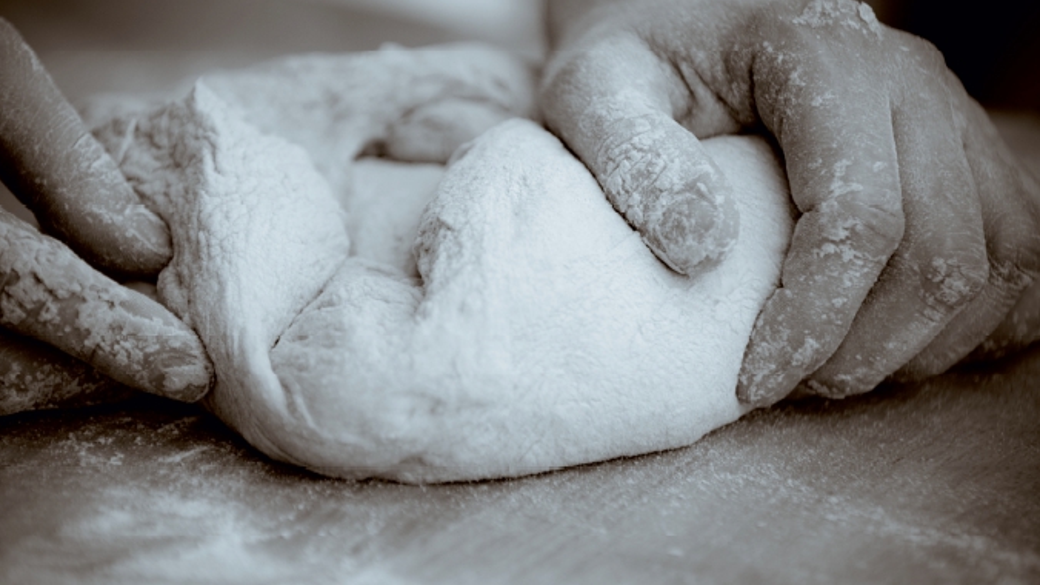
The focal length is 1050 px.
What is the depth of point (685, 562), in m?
0.198
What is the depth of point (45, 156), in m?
0.233
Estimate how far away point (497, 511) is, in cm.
21.1
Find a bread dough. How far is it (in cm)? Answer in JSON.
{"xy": [436, 268], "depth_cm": 21.8}
